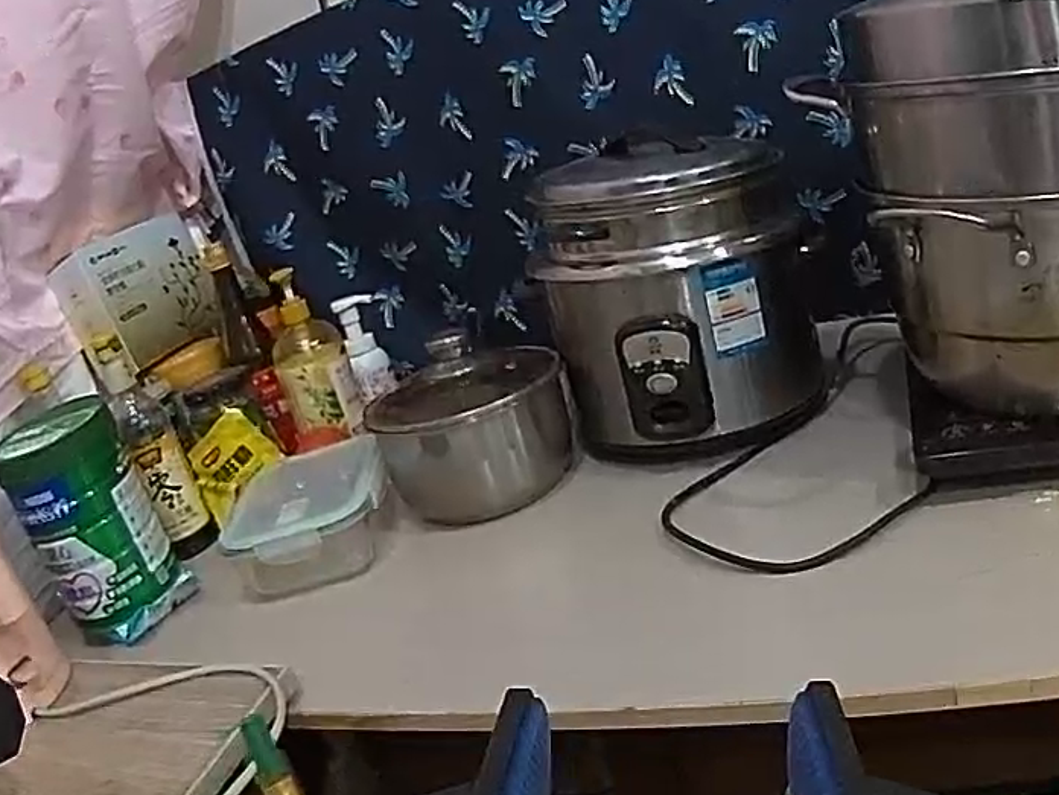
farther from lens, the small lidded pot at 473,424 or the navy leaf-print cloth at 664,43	the navy leaf-print cloth
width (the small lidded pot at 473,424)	6.9 inches
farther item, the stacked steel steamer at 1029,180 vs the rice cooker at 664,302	the rice cooker
